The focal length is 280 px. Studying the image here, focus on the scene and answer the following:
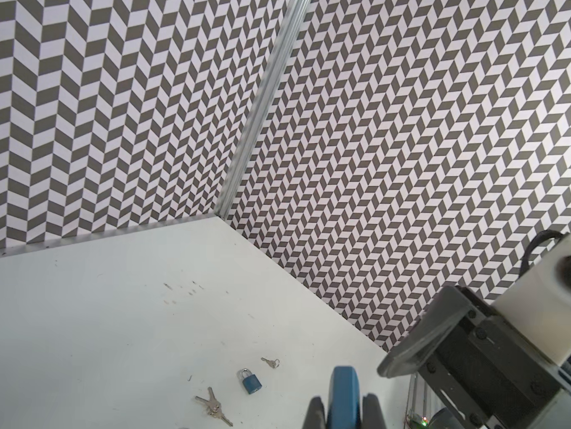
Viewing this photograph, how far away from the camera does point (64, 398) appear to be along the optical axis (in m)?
0.368

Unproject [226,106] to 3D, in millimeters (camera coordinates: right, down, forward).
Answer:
(-134, -240, 766)

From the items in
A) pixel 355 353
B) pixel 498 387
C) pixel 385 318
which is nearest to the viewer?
pixel 498 387

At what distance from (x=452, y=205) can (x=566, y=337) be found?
580 millimetres

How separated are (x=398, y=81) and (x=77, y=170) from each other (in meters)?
0.676

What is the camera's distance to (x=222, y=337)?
0.528 m

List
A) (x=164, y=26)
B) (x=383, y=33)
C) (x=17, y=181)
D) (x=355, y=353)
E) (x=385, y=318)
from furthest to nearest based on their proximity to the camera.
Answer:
1. (x=385, y=318)
2. (x=383, y=33)
3. (x=355, y=353)
4. (x=164, y=26)
5. (x=17, y=181)

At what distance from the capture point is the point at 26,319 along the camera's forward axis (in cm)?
43.5

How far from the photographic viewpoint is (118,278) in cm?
55.2

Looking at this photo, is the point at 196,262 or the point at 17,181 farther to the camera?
the point at 196,262

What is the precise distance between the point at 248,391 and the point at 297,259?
45.4 cm

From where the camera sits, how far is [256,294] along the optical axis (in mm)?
667

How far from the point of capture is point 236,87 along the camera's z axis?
762 mm

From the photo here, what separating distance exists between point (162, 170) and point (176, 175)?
0.142ft

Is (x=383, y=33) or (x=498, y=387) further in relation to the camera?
(x=383, y=33)

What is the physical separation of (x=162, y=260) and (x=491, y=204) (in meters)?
0.748

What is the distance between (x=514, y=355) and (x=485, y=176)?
592 mm

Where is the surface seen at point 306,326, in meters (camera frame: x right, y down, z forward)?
(0.054, 0.253, 0.647)

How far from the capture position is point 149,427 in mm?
367

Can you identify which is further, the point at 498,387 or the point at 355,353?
the point at 355,353

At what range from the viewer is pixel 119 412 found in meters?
0.371

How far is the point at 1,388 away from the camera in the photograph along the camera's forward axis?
0.359 m

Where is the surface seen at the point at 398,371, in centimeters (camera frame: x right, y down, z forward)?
(7.2, 9.3, 16.1)
